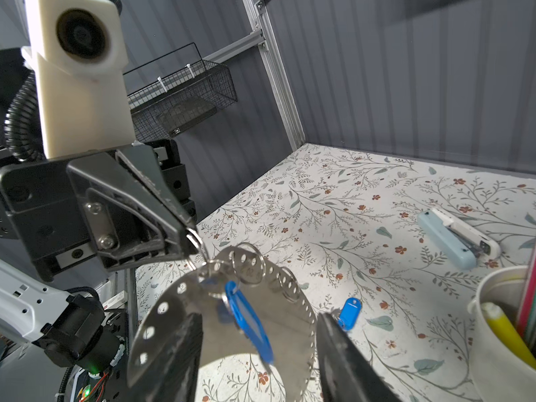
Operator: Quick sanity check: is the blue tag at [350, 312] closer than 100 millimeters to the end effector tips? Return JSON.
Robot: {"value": false}
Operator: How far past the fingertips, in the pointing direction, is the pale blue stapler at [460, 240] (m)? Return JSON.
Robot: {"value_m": 0.200}
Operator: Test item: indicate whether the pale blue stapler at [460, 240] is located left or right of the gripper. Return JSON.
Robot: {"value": "right"}
